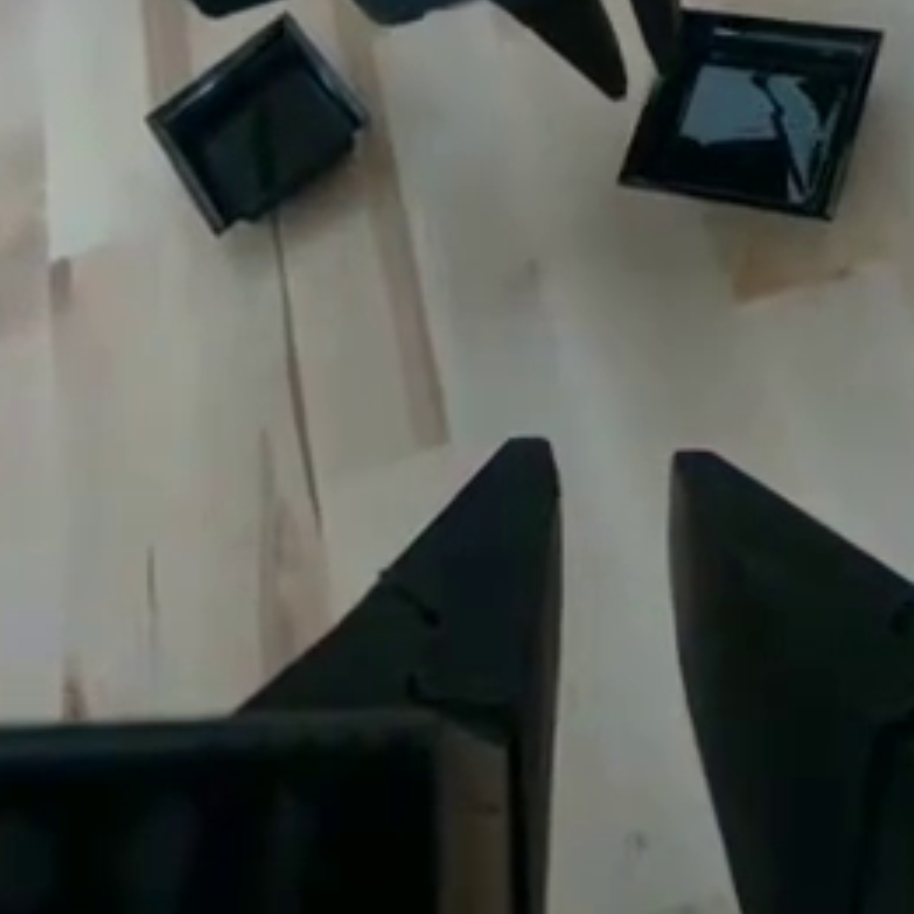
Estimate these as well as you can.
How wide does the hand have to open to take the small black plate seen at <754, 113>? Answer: 2.4 inches.
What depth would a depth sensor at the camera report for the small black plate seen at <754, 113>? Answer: 13.0 inches.
